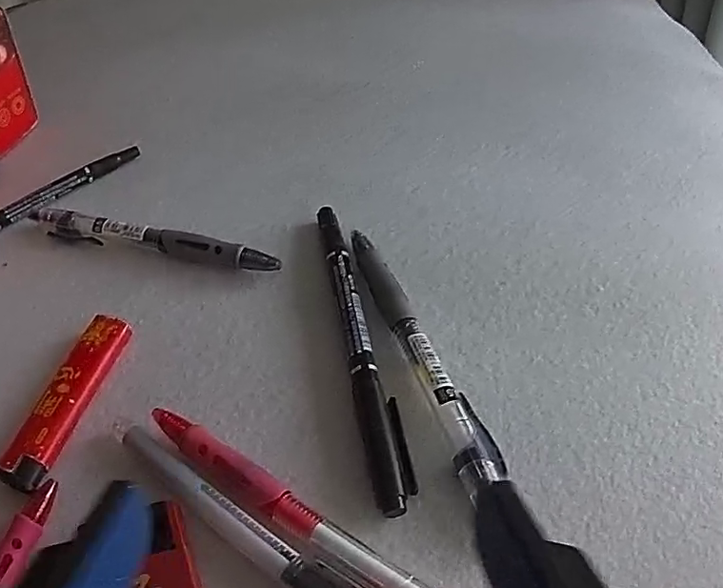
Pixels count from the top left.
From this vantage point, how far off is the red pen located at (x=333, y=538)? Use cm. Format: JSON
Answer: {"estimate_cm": 15.8}
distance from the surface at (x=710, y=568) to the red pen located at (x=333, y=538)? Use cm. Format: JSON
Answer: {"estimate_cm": 12.5}
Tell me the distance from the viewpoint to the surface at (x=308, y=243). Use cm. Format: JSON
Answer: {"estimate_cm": 25.4}
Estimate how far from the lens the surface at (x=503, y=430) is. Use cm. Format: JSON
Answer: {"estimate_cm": 19.1}
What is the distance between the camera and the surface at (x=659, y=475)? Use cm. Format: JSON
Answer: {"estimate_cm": 17.7}
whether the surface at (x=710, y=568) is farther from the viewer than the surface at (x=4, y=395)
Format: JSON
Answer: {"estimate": false}
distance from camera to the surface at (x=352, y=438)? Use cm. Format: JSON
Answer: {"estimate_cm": 19.0}
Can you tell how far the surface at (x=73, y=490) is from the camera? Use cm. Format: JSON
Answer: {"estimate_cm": 17.2}
